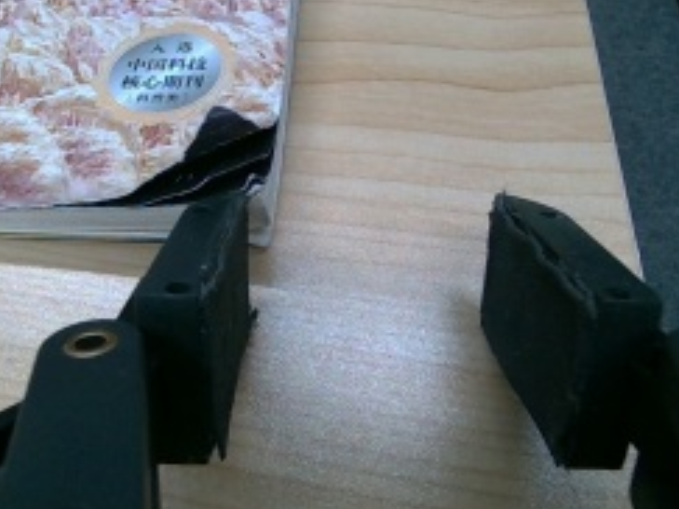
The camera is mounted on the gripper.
Prompt: Between the surface at x=79, y=255 and the surface at x=286, y=362, how far is it?
Response: 47 millimetres.

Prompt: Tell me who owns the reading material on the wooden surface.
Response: I can't tell who owns it from the photo.

Prompt: Could you estimate how far the surface at x=79, y=255 is from the camera?
Response: 118 millimetres.

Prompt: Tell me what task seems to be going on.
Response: The open gripper is above a wooden surface near a magazine, perhaps about to pick something up, but the exact task isn't clear.

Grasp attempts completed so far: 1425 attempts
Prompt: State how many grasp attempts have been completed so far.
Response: So far, 1425 attempts have been completed.

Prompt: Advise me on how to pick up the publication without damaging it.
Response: Grip it gently by its spine or a firm edge so the cover and pages don't bend or tear.

Prompt: Distance between the surface at x=199, y=426 and the surface at x=303, y=485 please
Response: 32 millimetres.

Prompt: How far is the surface at x=632, y=362 located from the magazine near x=4, y=57?
Response: 137 millimetres.

